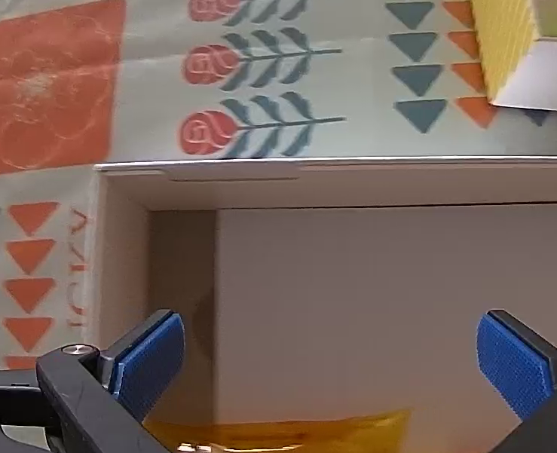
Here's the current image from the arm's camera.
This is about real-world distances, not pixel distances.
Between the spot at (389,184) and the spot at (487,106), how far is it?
3.4 in
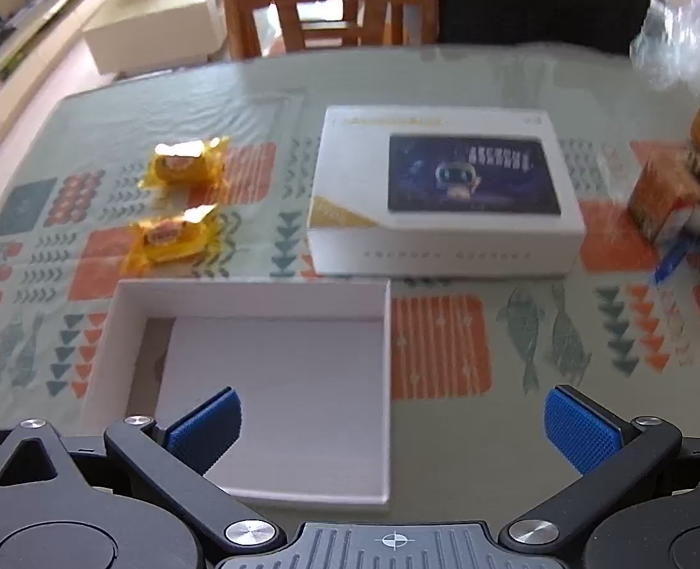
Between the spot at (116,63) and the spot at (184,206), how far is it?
80.4 in
